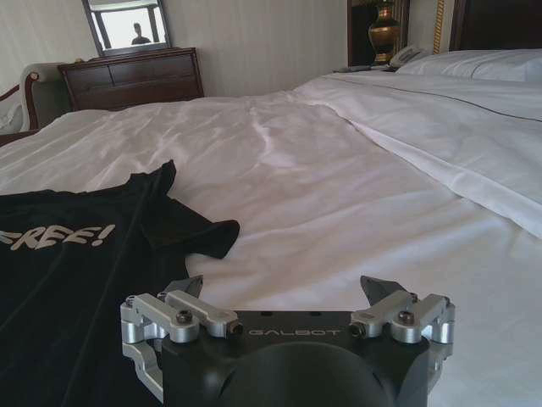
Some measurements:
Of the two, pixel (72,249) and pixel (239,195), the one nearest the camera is pixel (72,249).
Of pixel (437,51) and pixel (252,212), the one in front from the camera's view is pixel (252,212).
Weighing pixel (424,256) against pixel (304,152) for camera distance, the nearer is pixel (424,256).
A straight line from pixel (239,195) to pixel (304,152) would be 21 centimeters long.
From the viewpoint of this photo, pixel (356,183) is 51 centimeters away.
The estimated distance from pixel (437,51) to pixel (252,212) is 216 centimeters.
